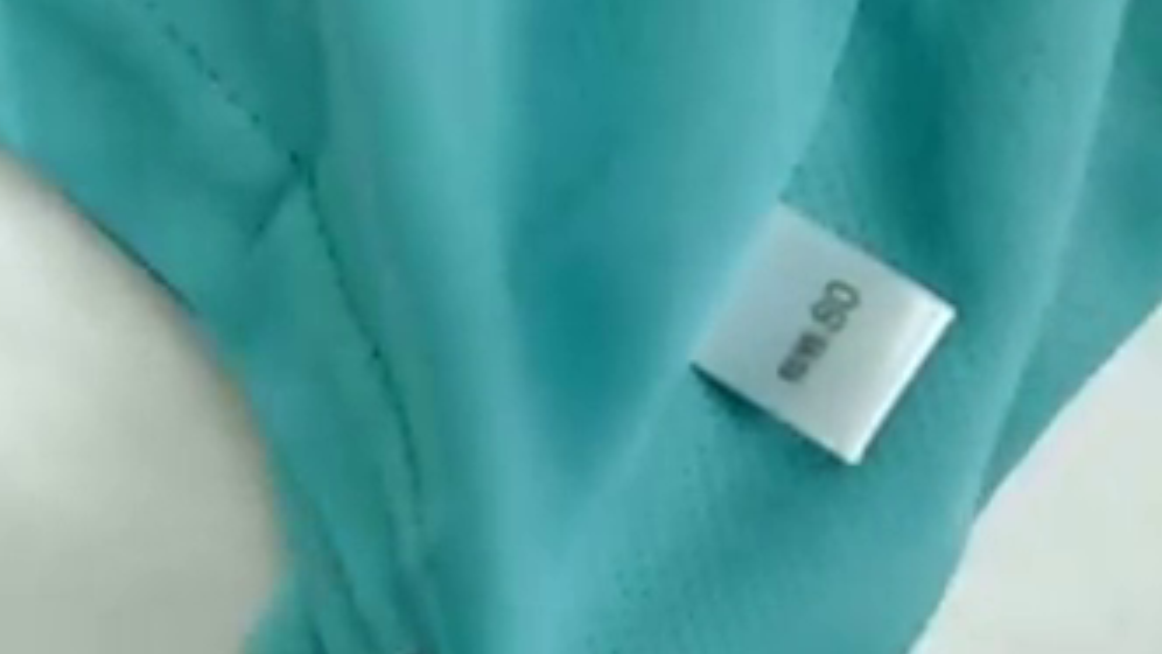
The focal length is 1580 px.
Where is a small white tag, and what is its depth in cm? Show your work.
Location: (820, 337)
Edges: (737, 284), (904, 386)
Apparent span = sqrt((904 - 737)**2 + (386 - 284)**2) = 196 px
Physical span ~ 1.8 cm
Depth = focal length * physical span / apparent span = 1580 * 1.8 / 196 = 14.5 cm
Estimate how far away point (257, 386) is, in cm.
14.6
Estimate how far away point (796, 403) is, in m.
0.146
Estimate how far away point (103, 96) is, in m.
0.138
